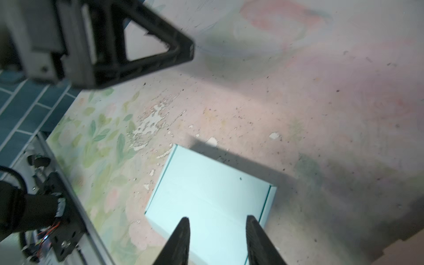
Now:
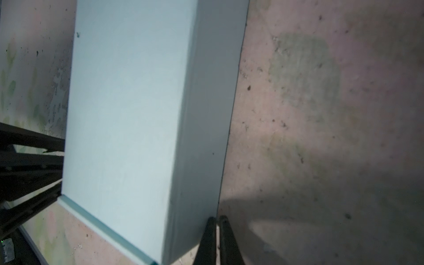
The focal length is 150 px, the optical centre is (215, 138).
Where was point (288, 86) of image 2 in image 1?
[301, 176]
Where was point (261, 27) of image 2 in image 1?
[295, 146]
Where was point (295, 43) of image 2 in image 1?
[308, 160]
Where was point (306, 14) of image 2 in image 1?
[314, 151]
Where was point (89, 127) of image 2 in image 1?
[205, 159]
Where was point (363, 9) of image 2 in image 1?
[334, 161]
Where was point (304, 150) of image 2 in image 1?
[303, 206]
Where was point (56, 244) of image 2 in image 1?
[111, 215]
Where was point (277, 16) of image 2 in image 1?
[302, 146]
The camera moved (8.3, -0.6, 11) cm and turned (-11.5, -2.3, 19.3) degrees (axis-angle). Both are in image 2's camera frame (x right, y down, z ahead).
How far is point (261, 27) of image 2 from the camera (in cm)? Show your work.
Match in image 1: (295, 146)
Lens distortion: small, but non-square pixels can throw off triangulation
Depth ≈ 9.1 cm
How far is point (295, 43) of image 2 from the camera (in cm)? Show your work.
Match in image 1: (308, 160)
Lens distortion: small, but non-square pixels can throw off triangulation
Depth ≈ 8.3 cm
